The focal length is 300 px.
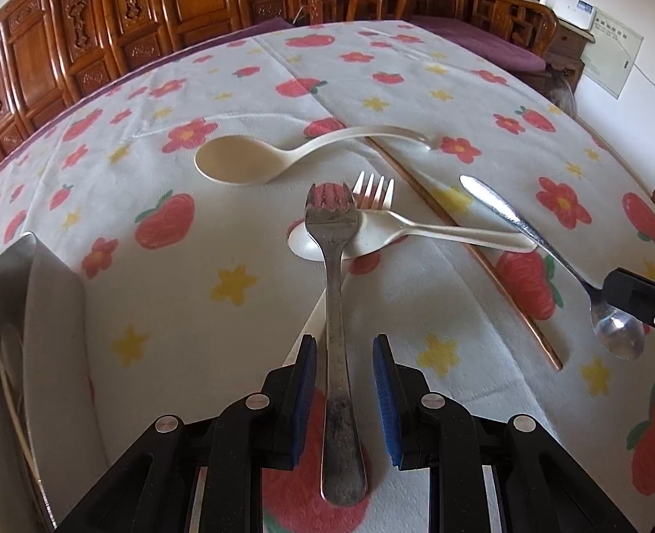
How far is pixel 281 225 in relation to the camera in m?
0.179

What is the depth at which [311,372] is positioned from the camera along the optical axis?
0.104 meters

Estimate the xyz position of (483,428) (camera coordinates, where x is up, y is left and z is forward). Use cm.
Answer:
(-4.6, -4.3, 6.8)

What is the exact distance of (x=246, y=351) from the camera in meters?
0.139

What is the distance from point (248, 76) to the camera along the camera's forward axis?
30.6 cm

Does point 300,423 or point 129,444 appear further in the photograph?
point 129,444

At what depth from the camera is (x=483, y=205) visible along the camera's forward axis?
0.183m

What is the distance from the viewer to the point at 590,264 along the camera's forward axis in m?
0.155

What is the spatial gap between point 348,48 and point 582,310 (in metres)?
0.422

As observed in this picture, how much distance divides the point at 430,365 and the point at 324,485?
0.074 metres

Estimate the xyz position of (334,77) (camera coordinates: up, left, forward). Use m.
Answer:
(0.209, -0.005, 0.289)

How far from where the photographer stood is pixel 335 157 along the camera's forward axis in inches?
8.27

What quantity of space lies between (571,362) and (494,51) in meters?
0.936

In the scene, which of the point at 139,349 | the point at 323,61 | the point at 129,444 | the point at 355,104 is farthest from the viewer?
the point at 323,61

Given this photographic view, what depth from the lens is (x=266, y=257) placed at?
167mm

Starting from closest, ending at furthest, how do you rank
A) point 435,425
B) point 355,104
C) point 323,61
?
point 435,425
point 355,104
point 323,61

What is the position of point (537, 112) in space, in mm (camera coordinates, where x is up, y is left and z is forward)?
(188, -250, 265)

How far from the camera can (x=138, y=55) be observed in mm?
725

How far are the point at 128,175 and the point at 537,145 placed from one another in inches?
15.15

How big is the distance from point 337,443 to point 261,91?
31.7 cm

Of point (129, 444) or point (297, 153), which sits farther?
point (297, 153)

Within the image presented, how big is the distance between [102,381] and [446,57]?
521 millimetres

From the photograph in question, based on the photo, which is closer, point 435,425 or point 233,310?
point 435,425
